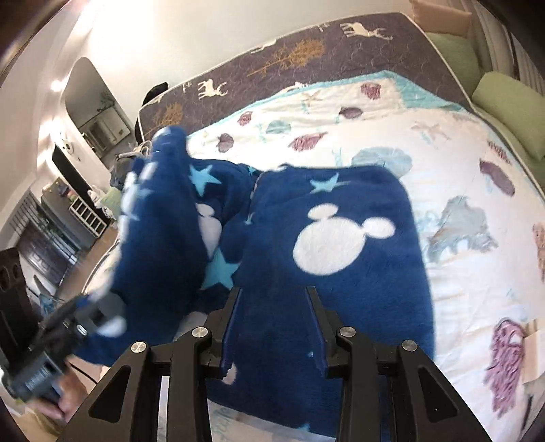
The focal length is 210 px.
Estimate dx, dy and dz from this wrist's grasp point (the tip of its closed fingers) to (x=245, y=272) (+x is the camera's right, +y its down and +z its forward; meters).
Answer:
(-0.029, -0.004, 0.074)

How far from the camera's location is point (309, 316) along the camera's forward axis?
95mm

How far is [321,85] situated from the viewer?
2.268 feet

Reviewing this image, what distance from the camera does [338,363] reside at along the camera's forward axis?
0.064 m

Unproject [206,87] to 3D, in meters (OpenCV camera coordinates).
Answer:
(-0.421, -0.954, 1.018)

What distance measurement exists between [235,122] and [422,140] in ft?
2.609

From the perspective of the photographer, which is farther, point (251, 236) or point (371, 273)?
point (251, 236)

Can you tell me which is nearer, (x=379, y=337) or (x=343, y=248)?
(x=379, y=337)

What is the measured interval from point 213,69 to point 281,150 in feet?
3.636

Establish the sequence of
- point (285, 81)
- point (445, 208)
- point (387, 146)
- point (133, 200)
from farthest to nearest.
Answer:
1. point (285, 81)
2. point (387, 146)
3. point (445, 208)
4. point (133, 200)

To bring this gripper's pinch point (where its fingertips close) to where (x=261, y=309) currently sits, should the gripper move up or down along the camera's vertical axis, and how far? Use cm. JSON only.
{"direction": "down", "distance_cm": 2.3}

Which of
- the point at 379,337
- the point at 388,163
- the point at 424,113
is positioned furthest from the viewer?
the point at 424,113

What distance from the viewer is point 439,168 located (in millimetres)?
255

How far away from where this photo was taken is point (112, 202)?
1.067 m

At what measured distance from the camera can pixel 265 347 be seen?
0.150 m

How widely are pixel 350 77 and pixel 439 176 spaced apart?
734 millimetres

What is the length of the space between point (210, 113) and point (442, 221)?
122.8 centimetres

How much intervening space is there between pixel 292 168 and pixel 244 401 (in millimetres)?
301

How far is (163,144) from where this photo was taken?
7.13 inches

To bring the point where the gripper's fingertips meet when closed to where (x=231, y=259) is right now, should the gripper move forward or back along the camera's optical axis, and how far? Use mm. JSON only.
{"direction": "forward", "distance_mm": 90}

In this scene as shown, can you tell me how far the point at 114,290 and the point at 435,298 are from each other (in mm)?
259

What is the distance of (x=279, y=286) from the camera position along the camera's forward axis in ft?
0.578

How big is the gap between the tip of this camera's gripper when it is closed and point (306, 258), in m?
0.062

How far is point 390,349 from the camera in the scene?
0.068m

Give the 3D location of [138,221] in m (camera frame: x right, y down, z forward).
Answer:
(-0.102, -0.014, 0.136)

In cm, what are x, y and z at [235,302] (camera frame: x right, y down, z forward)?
(-1.9, 3.1, 10.1)

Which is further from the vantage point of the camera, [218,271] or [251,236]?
[251,236]
